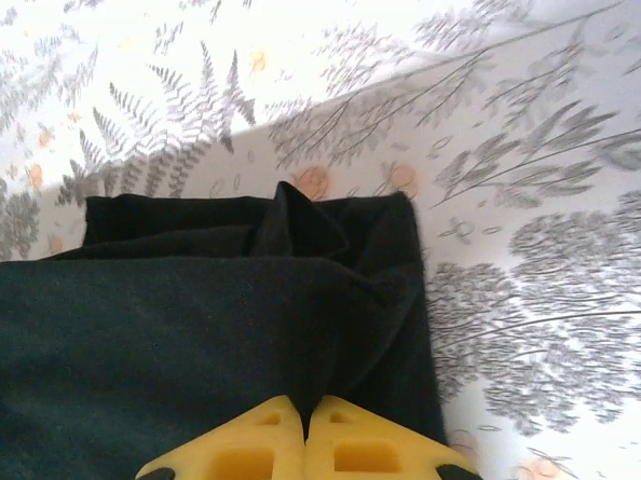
(1) Counting pixel columns from the left edge, does the garment at <105, 351> come before the middle column? Answer in JSON.
Solution: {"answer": "yes"}
(2) Hit the fabric at <491, 110> sideways toward the nearest side edge of the frame. Which way is that, left or right? Answer in JSON.
Solution: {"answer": "right"}
